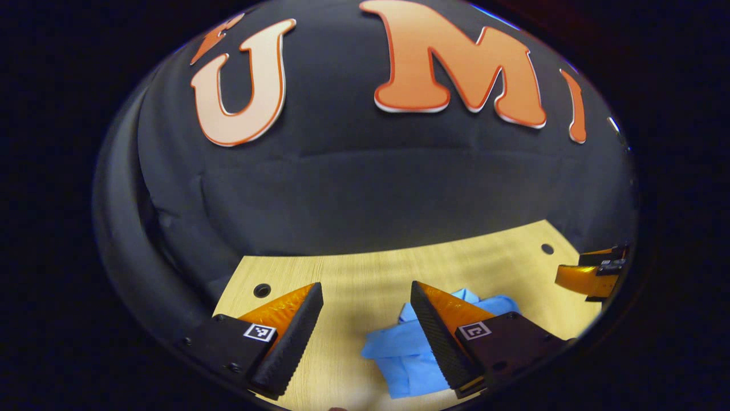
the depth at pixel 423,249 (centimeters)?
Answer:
That's 48.6 cm.
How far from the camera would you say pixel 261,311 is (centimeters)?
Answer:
Around 9.0 cm.
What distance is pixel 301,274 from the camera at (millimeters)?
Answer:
460 mm or so.
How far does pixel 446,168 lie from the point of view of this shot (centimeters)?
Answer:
It's 32.4 cm away.
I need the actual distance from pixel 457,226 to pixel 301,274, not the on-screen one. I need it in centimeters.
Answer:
44.0 cm
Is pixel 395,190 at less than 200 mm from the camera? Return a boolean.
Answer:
False
